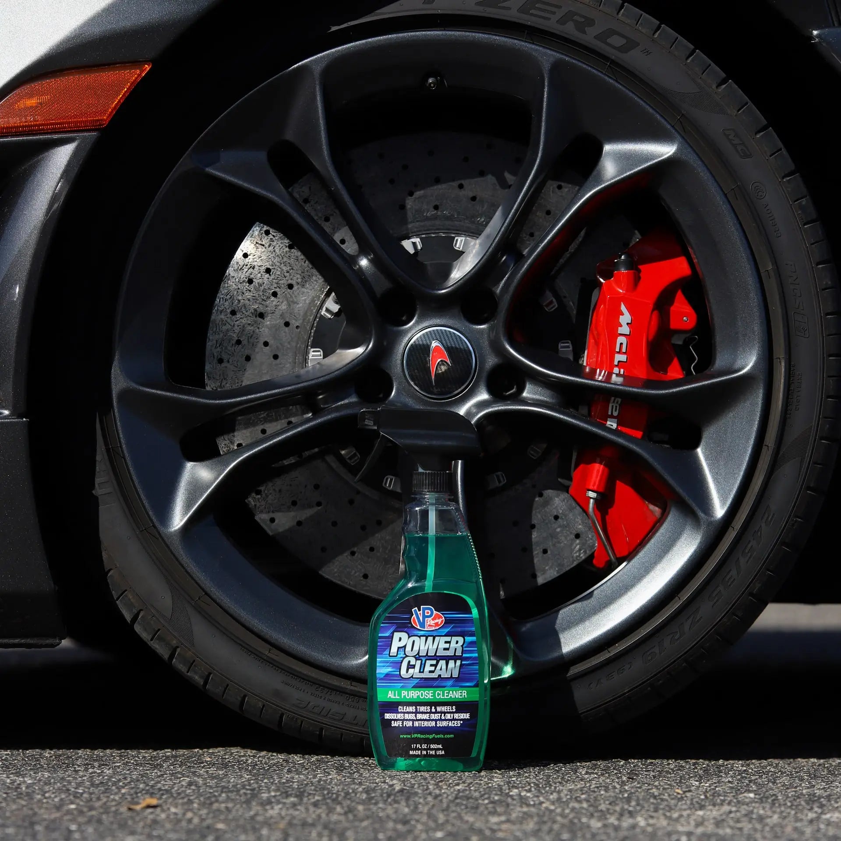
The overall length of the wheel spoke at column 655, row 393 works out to 0.196 meters.
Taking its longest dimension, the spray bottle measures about 0.266 meters.
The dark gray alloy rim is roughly 0.511 meters across.
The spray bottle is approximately 0.080 meters in width.
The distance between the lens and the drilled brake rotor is 1.174 meters.
